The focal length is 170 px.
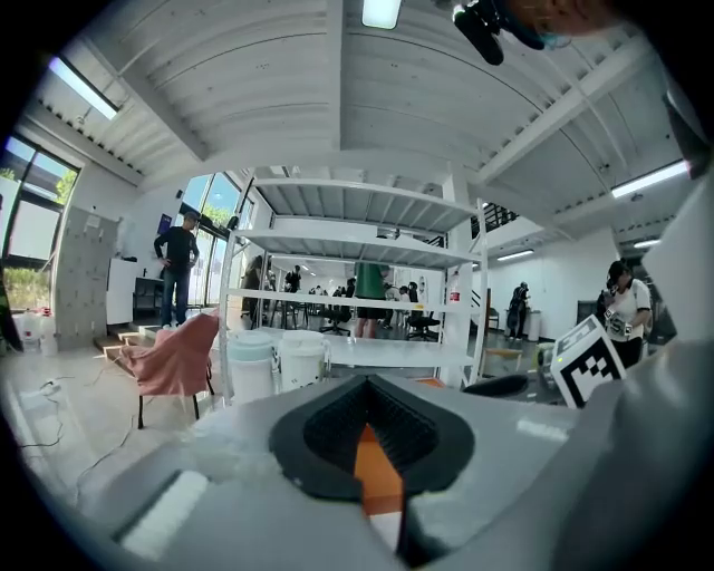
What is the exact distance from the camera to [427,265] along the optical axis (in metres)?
1.651

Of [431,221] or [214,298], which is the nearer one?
[431,221]

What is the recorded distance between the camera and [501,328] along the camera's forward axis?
393.1 centimetres

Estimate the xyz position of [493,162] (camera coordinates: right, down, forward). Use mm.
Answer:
(1543, -1479, 1366)

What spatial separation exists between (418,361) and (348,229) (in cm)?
355.6

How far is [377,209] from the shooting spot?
1369mm

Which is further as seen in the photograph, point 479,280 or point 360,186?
point 479,280

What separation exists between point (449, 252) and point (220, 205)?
6018 millimetres

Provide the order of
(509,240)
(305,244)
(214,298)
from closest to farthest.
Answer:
(305,244)
(509,240)
(214,298)

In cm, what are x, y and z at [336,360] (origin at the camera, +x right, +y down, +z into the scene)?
(-15.3, 45.2, 100.5)

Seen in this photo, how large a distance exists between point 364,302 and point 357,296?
92.5cm

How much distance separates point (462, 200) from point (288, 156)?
6.622ft

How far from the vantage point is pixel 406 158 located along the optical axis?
5.256ft

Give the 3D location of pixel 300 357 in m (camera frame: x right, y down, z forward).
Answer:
(-0.091, 0.104, 0.237)

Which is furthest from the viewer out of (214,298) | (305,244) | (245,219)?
(245,219)

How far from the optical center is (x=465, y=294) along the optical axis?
1548mm

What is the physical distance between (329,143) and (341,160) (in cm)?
25.9

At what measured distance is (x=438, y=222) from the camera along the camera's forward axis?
4.831ft

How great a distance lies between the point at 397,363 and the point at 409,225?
1.313m

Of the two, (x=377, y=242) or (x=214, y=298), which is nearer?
(x=377, y=242)

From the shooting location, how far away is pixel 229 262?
96.1 cm

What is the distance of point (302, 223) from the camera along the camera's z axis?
12.856 ft

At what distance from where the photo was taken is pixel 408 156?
1.598 meters
